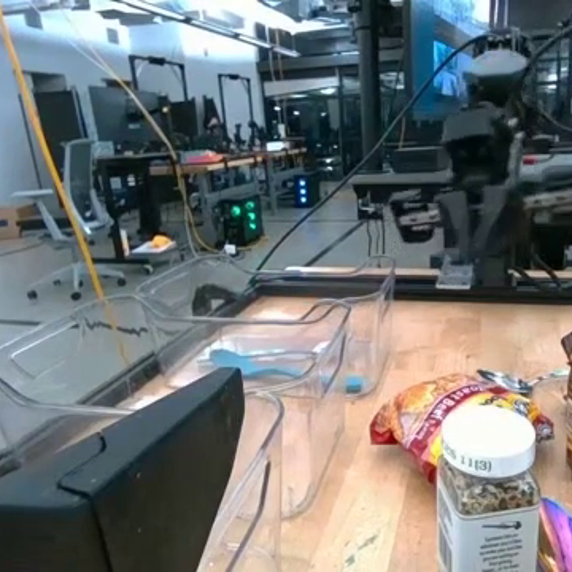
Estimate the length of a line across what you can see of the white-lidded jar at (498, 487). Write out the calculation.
Real size ≈ 4.8 cm
Edges: (437, 487), (537, 487)
Apparent size = 537 - 437 = 100 px
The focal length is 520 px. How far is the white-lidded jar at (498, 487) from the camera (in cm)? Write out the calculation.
Distance from the camera = focal length · real size / apparent size = 520 · 4.8 / 100 = 25.0 cm
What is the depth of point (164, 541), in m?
0.074
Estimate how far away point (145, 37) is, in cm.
497.1
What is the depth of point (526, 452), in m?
0.241
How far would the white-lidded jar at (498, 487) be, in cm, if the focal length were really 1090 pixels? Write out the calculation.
Distance from the camera = focal length · real size / apparent size = 1090 · 4.8 / 100 = 52.3 cm
